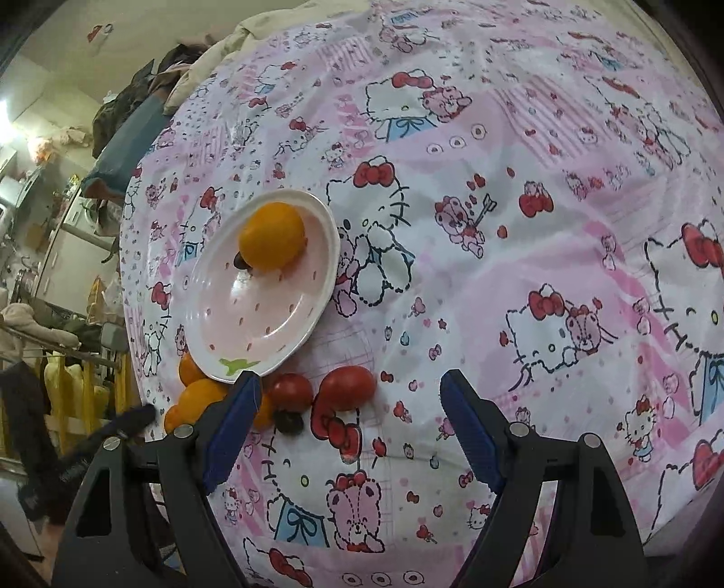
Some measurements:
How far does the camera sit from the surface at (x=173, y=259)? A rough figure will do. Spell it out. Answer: three hundred forty-five millimetres
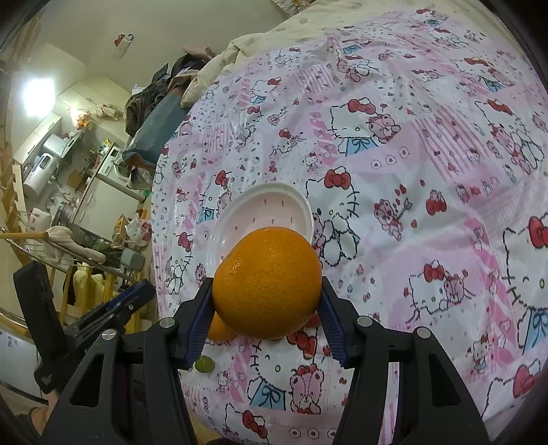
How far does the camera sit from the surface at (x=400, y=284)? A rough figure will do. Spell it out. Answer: one hundred seventy-nine millimetres
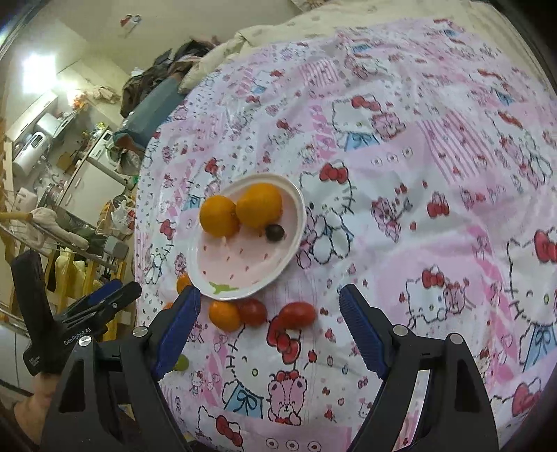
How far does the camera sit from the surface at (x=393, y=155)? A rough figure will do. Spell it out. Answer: two hundred twenty-four millimetres
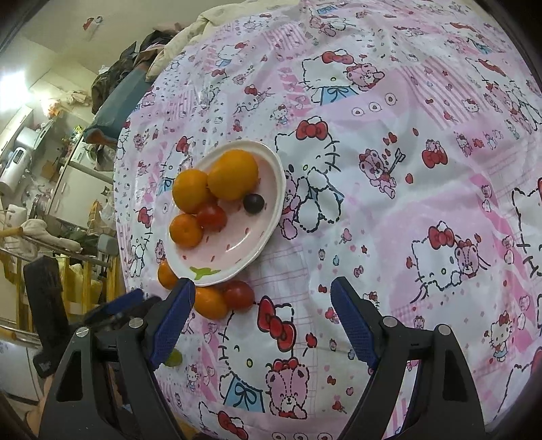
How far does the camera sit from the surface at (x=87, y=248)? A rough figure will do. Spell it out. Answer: one thousand six hundred sixty millimetres
